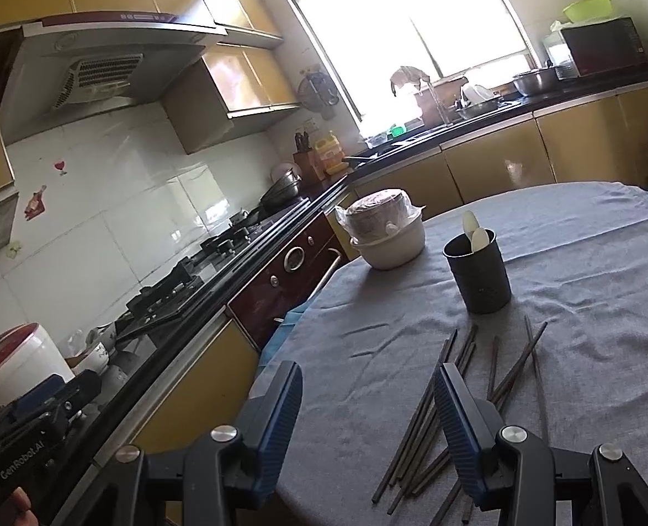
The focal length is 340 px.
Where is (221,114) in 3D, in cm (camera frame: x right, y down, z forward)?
(-45.9, -64.0, 133.1)

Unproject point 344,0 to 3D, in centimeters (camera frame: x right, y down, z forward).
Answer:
(6.4, -159.6, 160.1)

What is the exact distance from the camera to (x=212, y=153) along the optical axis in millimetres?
1627

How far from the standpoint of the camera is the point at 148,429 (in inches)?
18.10

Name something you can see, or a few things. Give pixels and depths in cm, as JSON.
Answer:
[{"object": "round table", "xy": [635, 310], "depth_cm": 27.3}, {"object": "dark cylindrical holder", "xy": [478, 270], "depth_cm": 42.1}]

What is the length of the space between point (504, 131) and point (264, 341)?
1.172 metres

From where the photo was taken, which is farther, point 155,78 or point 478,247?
point 155,78

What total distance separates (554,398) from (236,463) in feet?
1.063

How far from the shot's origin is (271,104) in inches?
64.62

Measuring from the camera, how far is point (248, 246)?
905mm

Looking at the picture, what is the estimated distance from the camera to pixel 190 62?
119.7 centimetres

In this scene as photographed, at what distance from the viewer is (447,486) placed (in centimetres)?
24.9

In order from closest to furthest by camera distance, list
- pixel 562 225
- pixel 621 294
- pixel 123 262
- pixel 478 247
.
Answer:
pixel 621 294, pixel 478 247, pixel 562 225, pixel 123 262

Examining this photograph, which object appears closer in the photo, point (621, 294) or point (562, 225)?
point (621, 294)

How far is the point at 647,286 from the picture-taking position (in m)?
0.283

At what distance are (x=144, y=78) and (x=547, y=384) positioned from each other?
1.566 meters

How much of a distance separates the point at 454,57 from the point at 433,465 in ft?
6.524

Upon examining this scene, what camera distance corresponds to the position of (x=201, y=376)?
1.935 ft
